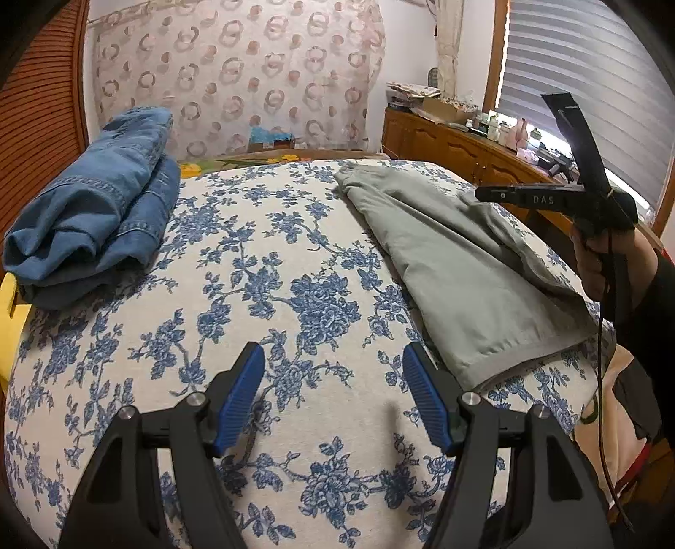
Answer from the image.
Input: Could you estimate how far the dresser located at [464, 139] is from the camera? Answer in millimeters. Return JSON.
Output: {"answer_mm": 1281}
Input: please estimate depth for point [470, 170]
Answer in millimeters. Return JSON.
Output: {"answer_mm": 1317}
Input: Compute the norm of the vector from point [264, 266] to point [541, 387]. Answer in millimeters. Return JSON.
Output: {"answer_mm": 243}
Input: Next: depth of point [127, 197] minus depth of point [419, 490]. Answer in millimeters. Return JSON.
Output: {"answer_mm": 77}
Input: Point [419, 490] and the dresser located at [464, 139]: distance? Answer in millimeters. Return JSON.
Output: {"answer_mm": 1709}
